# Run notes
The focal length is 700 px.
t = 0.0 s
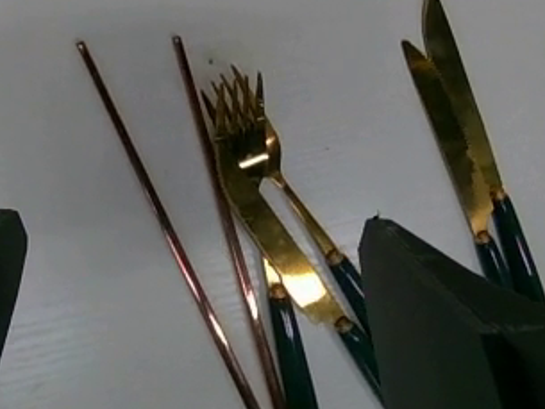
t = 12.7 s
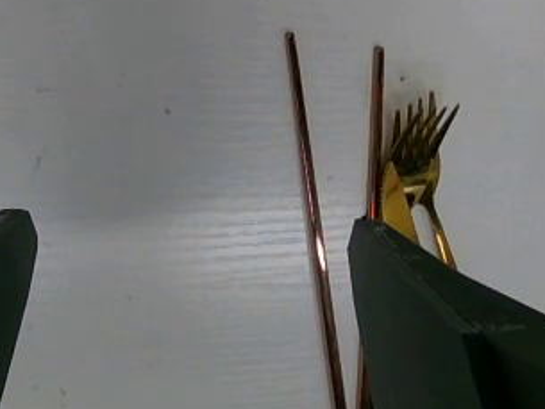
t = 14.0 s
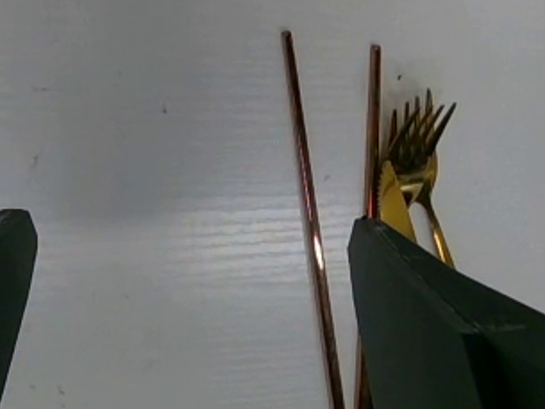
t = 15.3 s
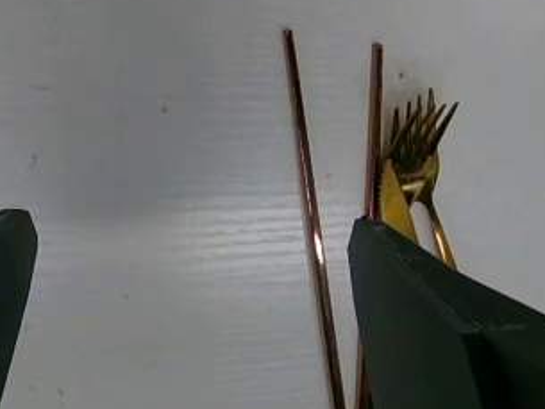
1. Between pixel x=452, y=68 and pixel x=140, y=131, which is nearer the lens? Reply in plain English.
Pixel x=140, y=131 is nearer the lens.
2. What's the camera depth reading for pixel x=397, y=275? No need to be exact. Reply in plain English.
I'd estimate 115 mm.
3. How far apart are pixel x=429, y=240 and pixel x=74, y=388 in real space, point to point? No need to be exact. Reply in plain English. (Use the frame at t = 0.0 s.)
Around 188 mm.
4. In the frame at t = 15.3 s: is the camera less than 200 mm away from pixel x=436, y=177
no
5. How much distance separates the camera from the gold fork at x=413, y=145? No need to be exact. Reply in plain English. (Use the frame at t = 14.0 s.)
About 303 mm.
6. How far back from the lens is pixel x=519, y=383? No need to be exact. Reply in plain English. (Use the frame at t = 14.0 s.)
Around 72 mm.
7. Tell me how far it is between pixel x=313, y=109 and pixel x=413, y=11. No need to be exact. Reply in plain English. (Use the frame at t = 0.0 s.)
68 mm or so.
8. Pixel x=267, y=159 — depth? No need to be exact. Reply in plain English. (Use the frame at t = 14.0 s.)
The depth is 284 mm.
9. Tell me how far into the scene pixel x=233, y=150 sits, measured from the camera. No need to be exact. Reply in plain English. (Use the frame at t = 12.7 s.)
276 mm, roughly.
